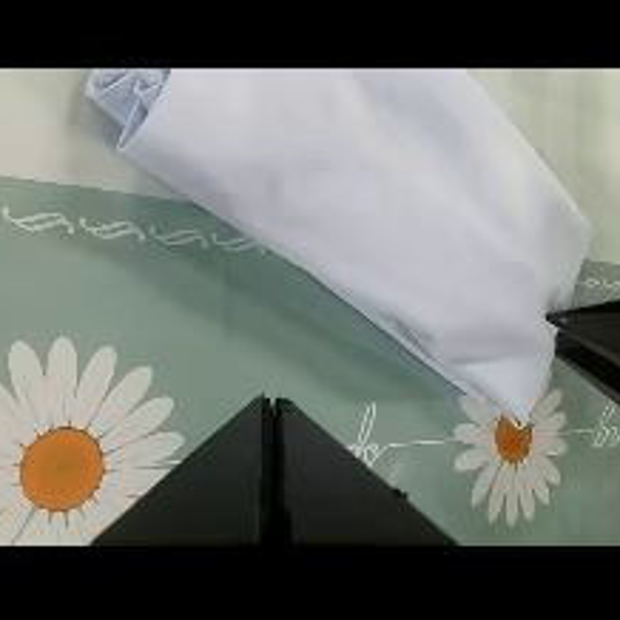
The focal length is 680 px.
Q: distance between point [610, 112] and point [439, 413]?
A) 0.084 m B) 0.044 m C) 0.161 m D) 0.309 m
D) 0.309 m
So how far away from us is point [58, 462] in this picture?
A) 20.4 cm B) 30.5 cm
B) 30.5 cm
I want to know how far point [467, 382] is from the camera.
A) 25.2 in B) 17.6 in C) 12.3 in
B) 17.6 in
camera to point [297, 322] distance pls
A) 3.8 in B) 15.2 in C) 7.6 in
B) 15.2 in
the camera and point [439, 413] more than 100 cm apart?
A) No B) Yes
A) No
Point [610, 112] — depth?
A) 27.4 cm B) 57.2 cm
B) 57.2 cm
